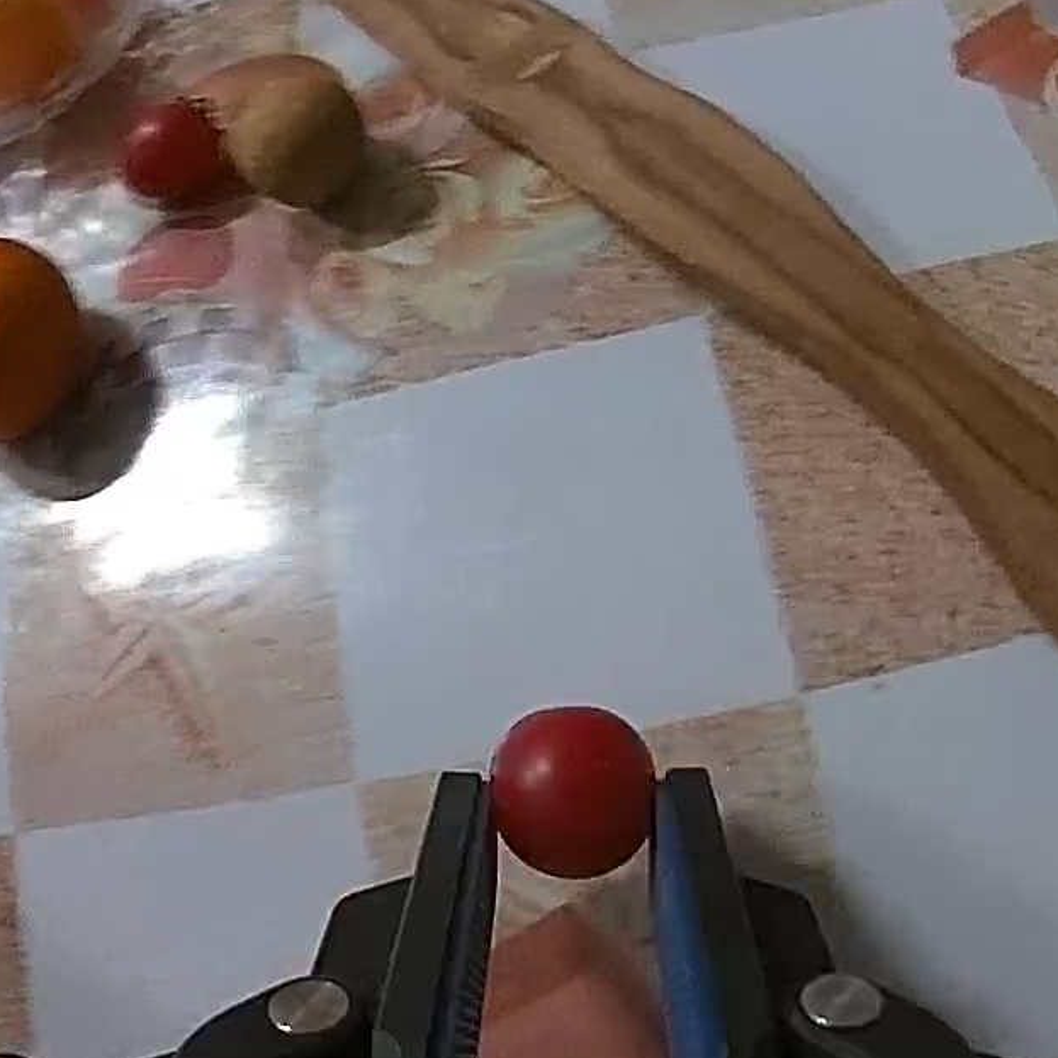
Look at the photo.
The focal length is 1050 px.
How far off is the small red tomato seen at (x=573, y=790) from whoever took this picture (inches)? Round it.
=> 4 in
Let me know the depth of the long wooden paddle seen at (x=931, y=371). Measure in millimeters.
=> 144 mm
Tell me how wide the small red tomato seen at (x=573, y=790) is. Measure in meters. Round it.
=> 0.02 m
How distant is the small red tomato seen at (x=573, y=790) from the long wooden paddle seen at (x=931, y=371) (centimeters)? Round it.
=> 8 cm
